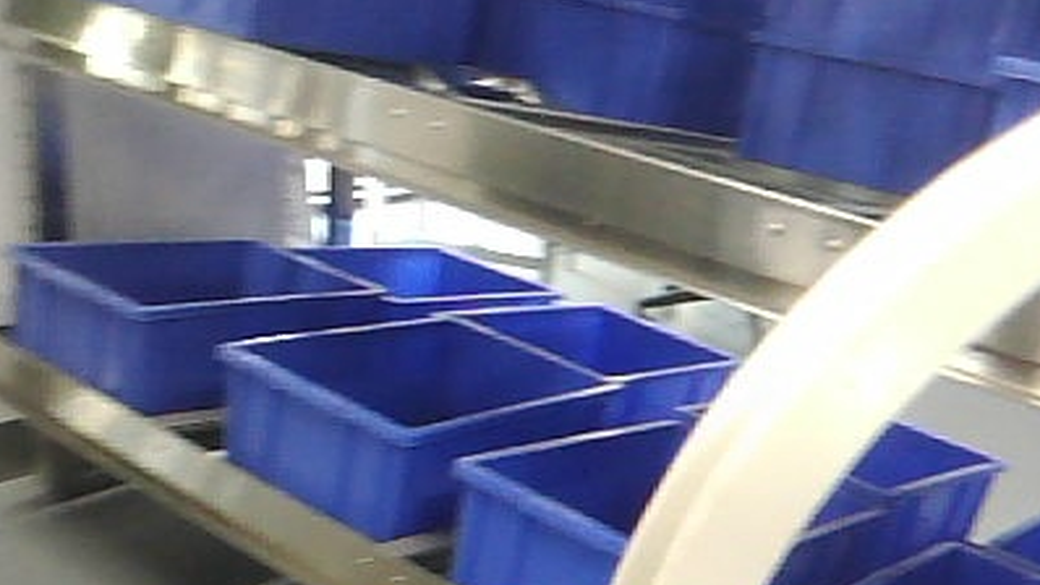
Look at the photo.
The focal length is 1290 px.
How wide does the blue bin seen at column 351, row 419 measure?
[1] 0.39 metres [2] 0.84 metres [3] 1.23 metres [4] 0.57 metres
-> 4
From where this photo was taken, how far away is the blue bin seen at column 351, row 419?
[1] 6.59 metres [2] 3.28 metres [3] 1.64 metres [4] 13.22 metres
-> 3
